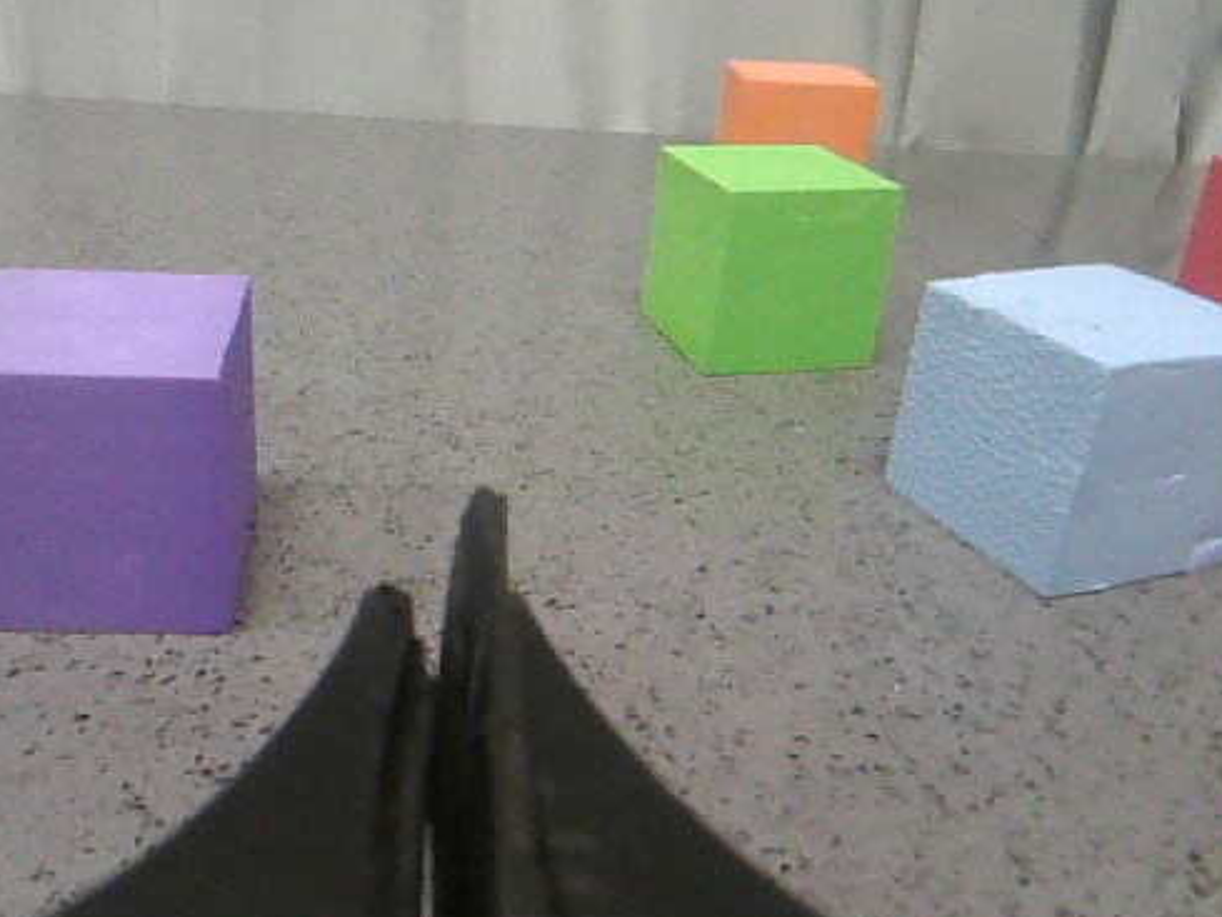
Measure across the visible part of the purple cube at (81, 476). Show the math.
True size ≈ 8.2 cm
Opposite edges: (81, 271), (81, 630)
Size in the image = 630 - 271 = 359 px
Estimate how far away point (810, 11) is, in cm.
71.1
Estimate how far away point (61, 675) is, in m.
0.247
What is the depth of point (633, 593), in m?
0.283
